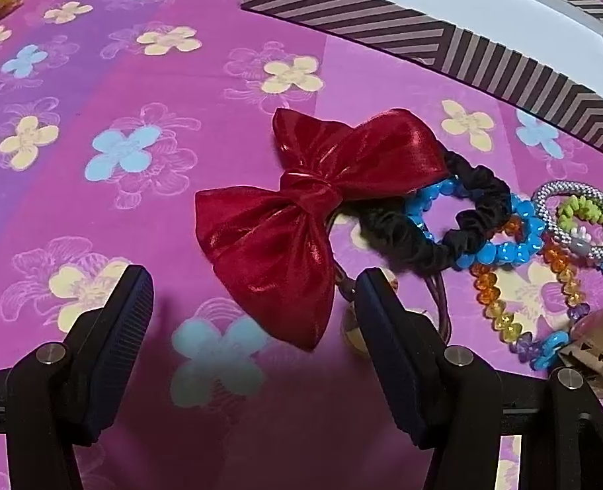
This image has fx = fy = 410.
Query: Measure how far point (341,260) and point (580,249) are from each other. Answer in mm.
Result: The Euclidean distance from point (341,260) to point (580,249) measures 120 mm.
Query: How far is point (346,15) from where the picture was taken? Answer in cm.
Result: The camera sees point (346,15) at a depth of 22.8 cm.
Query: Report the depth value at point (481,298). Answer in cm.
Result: The distance between the lens and point (481,298) is 15.9 cm.
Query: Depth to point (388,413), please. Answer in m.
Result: Looking through the camera, point (388,413) is about 0.137 m away.
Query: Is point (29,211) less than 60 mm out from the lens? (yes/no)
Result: No.
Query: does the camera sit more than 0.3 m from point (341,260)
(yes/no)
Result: No.
